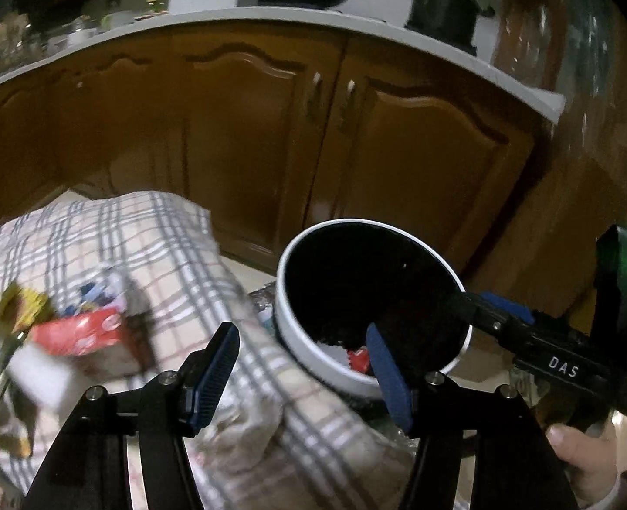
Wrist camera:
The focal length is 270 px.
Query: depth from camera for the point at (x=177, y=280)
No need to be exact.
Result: around 0.22 m
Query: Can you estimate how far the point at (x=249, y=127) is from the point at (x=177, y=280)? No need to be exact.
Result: around 0.49 m
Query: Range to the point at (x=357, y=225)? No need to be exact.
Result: around 0.31 m
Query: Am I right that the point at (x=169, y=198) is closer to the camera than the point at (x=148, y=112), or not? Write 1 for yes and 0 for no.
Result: 1
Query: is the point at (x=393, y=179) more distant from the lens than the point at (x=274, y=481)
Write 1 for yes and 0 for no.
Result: 1
